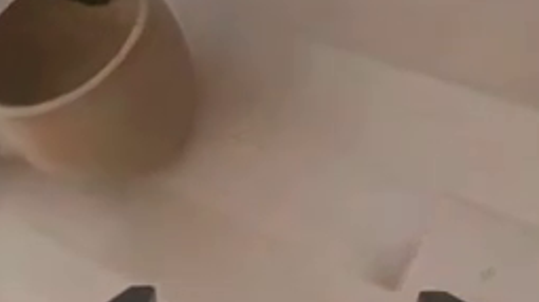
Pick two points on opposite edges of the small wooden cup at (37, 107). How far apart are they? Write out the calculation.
Actual span ~ 7.7 cm
Edge pixels: (4, 12), (61, 173)
Span in pixels = sqrt((61 - 4)**2 + (173 - 12)**2) = 171 px
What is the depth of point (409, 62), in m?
0.311
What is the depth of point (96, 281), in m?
0.327
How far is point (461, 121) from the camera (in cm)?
29.4
